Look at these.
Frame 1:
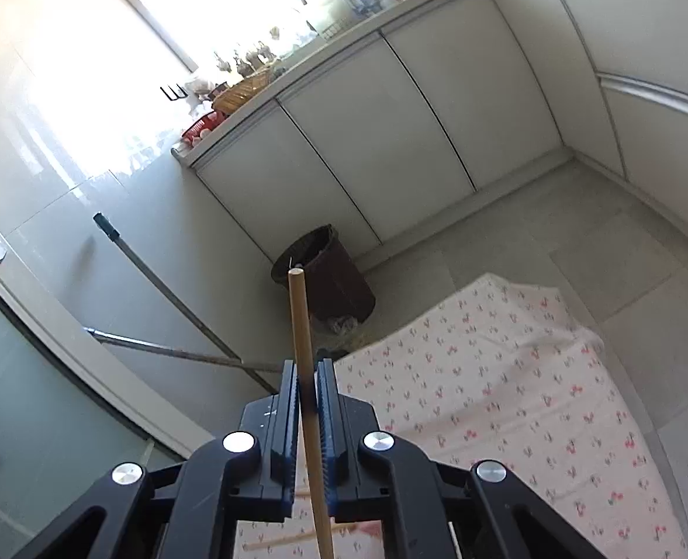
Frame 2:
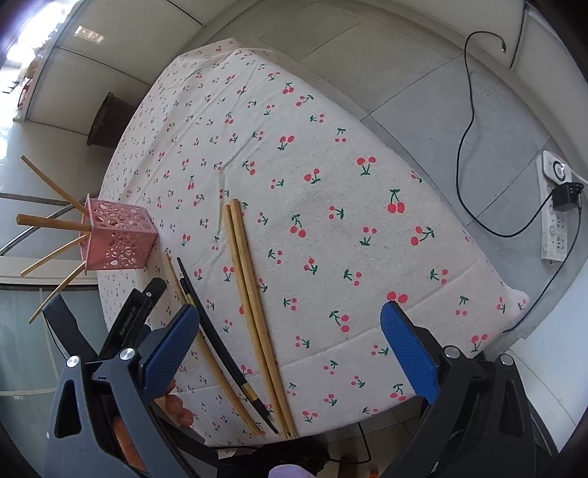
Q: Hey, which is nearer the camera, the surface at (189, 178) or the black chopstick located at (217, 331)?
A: the black chopstick located at (217, 331)
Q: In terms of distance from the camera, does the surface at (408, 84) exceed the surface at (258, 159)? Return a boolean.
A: true
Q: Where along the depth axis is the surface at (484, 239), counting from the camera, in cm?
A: 29.8 cm
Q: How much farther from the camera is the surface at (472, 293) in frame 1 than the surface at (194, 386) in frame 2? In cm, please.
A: 38.2 cm
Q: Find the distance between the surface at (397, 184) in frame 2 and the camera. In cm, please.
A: 14.3 cm
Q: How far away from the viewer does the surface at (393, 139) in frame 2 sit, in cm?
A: 38.4 cm
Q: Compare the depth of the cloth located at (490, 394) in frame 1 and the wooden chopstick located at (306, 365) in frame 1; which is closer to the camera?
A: the wooden chopstick
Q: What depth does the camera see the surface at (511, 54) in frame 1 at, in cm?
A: 92.6 cm
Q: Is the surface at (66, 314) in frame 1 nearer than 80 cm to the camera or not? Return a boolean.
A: true
